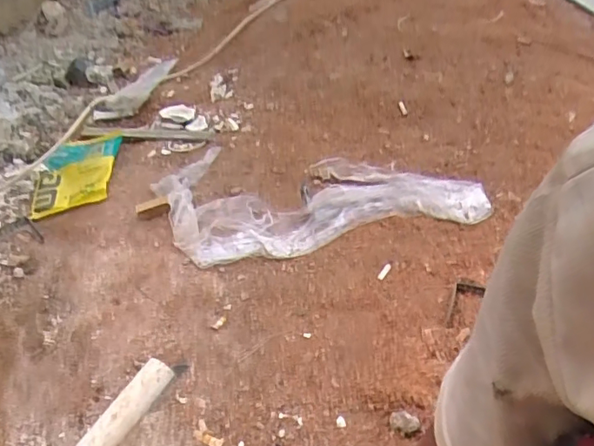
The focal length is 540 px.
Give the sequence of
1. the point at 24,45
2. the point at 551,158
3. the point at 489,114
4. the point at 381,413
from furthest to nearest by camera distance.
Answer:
1. the point at 24,45
2. the point at 489,114
3. the point at 551,158
4. the point at 381,413

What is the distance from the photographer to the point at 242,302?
0.832 meters

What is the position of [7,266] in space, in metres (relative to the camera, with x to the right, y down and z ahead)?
(-0.518, 0.077, 0.985)

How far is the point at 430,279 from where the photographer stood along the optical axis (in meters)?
0.845

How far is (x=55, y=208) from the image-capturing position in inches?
41.47

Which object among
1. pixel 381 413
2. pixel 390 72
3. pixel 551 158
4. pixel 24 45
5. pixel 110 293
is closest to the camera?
pixel 381 413

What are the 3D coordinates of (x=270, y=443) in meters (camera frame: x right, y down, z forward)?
(-0.033, 0.283, 0.698)

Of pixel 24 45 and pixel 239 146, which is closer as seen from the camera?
pixel 239 146

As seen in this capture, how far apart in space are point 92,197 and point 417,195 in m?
0.603

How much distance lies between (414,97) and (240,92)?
0.388 meters

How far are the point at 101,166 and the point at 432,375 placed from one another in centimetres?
74.8

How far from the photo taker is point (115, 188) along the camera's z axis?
1058mm

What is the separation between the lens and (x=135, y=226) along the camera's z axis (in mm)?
975

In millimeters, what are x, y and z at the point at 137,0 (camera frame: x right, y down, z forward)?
(-486, -679, 1675)

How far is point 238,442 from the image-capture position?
69.8 centimetres

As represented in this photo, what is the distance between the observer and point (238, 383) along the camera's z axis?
752 mm

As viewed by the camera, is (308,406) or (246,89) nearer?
(308,406)

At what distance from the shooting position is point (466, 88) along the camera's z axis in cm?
115.6

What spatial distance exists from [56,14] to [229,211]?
1.076 m

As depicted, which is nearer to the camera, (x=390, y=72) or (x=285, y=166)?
(x=285, y=166)

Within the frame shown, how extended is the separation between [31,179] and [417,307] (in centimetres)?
81.9

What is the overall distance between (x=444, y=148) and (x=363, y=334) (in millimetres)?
437

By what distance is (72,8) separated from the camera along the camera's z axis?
5.439 ft
